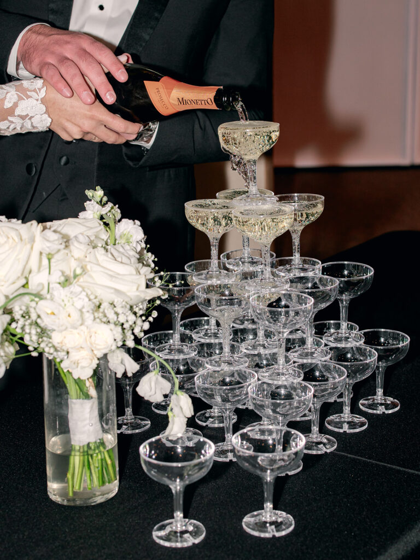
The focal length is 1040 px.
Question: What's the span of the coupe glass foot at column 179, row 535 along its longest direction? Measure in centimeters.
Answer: 5.9 cm

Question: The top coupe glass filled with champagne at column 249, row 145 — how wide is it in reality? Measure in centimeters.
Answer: 7.0 cm

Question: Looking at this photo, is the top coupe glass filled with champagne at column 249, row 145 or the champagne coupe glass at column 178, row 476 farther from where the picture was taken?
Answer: the top coupe glass filled with champagne

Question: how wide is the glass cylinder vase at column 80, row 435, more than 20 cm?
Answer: no

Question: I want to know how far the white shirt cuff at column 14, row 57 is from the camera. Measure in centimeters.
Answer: 169.6 cm

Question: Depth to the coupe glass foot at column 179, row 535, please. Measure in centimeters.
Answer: 114.8 cm

